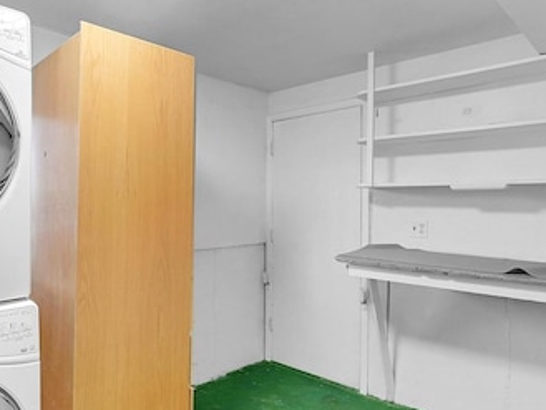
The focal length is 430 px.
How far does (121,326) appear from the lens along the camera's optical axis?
1515mm

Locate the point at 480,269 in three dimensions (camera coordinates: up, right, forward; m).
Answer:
(-0.31, 0.94, 2.11)

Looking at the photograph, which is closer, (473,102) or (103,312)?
(103,312)

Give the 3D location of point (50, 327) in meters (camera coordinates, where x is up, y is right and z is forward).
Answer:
(-0.48, -0.86, 1.54)

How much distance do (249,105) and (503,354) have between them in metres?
2.35

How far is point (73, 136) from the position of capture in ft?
4.77

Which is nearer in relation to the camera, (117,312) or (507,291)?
(117,312)

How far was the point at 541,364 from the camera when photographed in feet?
7.89

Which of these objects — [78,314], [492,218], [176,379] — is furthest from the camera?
[492,218]

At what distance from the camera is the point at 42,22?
2.14 metres

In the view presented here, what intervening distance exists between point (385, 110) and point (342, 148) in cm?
38

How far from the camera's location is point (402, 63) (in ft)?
9.45

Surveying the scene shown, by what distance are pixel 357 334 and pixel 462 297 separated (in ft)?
2.42

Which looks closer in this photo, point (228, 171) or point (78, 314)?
point (78, 314)

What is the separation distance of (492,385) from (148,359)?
1990 millimetres

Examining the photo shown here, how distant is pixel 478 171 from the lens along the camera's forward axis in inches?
103

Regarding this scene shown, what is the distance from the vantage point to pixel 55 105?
1586 mm

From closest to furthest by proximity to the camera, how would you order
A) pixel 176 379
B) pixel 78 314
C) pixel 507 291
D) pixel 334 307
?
pixel 78 314 → pixel 176 379 → pixel 507 291 → pixel 334 307

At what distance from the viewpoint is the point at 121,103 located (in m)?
1.54

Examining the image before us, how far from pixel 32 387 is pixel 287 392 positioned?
2.12 m

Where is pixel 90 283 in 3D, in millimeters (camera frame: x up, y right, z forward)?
(-276, -648, 1432)

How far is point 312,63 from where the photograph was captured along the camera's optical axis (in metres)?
2.90

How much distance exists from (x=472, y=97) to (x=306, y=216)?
51.8 inches
